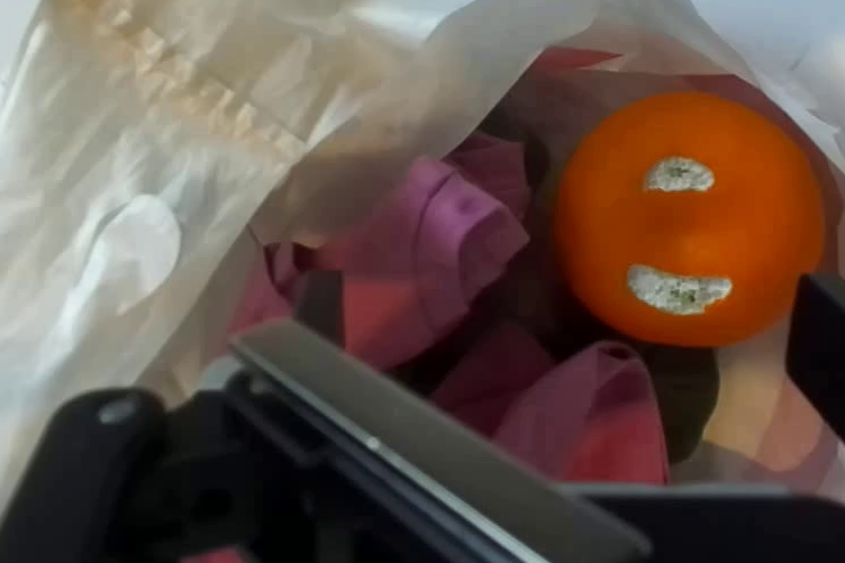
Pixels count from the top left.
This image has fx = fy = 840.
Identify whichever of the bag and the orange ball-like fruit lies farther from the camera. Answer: The orange ball-like fruit.
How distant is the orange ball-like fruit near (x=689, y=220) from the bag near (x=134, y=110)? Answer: ~0.143 m.
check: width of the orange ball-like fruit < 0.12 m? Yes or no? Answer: Yes.
